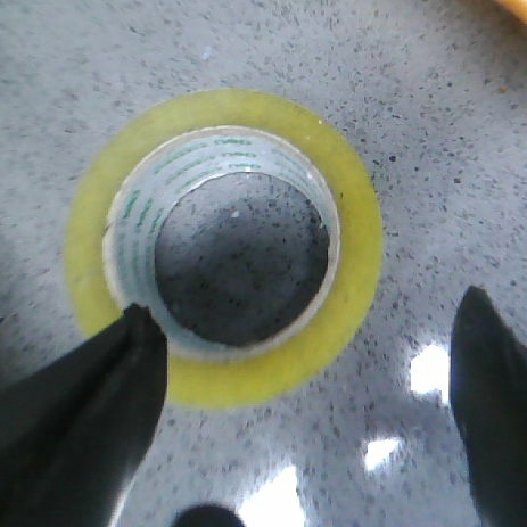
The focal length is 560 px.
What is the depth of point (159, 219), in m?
0.239
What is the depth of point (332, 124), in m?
0.252
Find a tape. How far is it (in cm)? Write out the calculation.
Location: (200, 137)
Endpoints: (104, 149), (350, 338)
Size in pixels = √((350 - 104)² + (338 - 149)²) = 310 px
True size ≈ 11.1 cm
Distance = focal length · true size / size in pixels = 560 · 11.1 / 310 = 20.1 cm
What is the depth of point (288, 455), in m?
0.224
